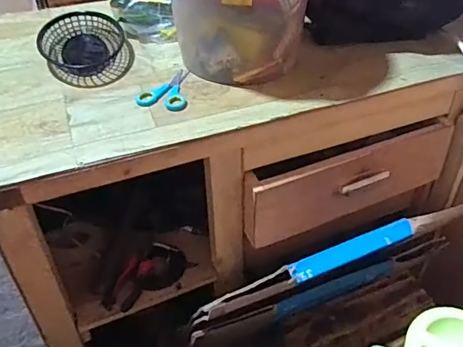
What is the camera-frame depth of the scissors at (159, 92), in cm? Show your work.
Edge pixels: (136, 103), (188, 72)
Actual size across the line of sight ≈ 10.0 cm
Size in the image = √((188 - 136)² + (103 - 72)²) = 61 px
Focal length ≈ 450 px
Distance = focal length · actual size / size in the image = 450 · 10.0 / 61 = 73.8 cm
